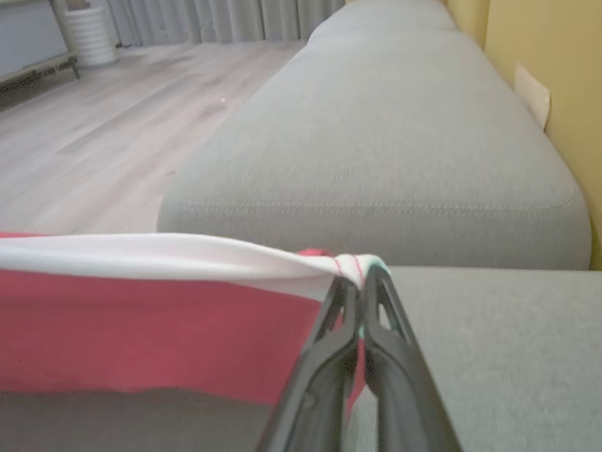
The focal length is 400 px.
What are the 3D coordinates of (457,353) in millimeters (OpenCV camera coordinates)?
(92, 75, 221)

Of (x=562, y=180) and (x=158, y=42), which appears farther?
(x=158, y=42)

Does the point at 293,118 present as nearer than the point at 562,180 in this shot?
No

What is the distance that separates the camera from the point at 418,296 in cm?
27.3

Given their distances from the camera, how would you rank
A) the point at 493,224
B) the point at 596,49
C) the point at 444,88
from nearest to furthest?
the point at 493,224 → the point at 596,49 → the point at 444,88

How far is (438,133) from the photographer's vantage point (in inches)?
21.30

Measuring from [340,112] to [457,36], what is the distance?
30.68 inches

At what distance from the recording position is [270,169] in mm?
522

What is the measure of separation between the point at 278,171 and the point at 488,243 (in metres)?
0.271

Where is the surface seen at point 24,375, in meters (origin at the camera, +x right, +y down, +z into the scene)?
(-0.148, 0.080, 0.226)

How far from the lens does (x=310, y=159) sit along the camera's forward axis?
52.4 cm

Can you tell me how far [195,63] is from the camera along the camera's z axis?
2.959 meters

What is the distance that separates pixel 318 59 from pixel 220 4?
294.7cm

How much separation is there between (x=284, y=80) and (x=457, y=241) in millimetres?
571

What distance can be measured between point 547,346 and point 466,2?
5.186 ft

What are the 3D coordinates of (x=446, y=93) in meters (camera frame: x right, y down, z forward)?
(0.257, -0.235, 0.687)

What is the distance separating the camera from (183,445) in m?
0.194

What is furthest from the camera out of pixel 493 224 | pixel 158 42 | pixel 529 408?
pixel 158 42

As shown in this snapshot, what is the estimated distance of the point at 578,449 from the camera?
0.531 ft

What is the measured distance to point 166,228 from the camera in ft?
1.751

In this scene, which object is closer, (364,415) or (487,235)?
(364,415)

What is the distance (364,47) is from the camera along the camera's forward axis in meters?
1.022

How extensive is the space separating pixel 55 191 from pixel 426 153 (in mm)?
1313
